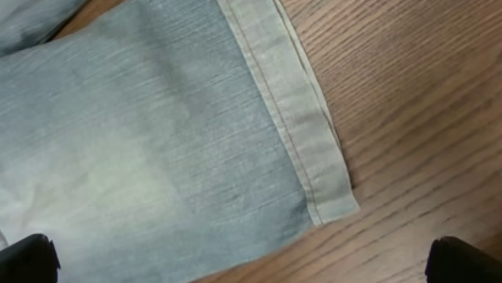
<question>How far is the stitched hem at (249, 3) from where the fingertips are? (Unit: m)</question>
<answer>approx 0.218m</answer>
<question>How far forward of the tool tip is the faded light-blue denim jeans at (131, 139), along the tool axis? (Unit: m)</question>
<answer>About 0.211m, forward only.</answer>
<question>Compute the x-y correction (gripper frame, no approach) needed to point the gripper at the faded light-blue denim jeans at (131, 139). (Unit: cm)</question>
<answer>Move the gripper 9.0cm to the left and 8.2cm down.</answer>
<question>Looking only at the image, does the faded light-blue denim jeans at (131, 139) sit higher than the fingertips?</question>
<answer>Yes.</answer>
